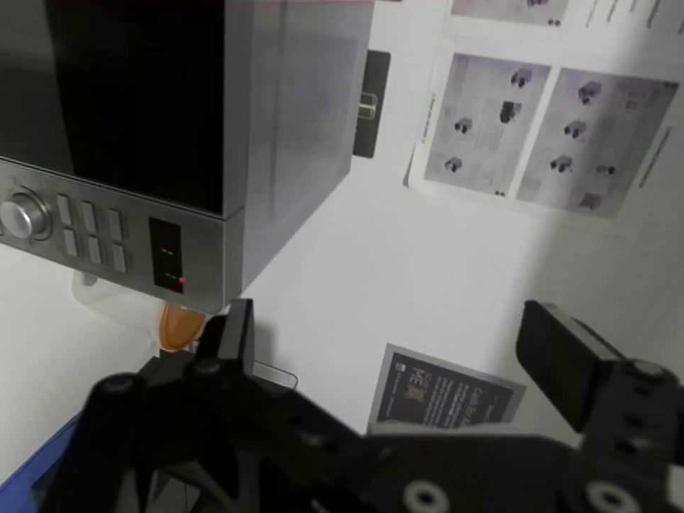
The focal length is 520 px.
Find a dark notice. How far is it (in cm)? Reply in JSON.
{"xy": [444, 392], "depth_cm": 92.0}
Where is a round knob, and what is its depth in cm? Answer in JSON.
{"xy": [23, 216], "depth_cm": 36.2}
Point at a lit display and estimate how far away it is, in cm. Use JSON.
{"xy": [167, 252], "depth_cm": 33.3}
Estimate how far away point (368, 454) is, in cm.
8.6
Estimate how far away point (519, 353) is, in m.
0.164
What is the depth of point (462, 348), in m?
0.858
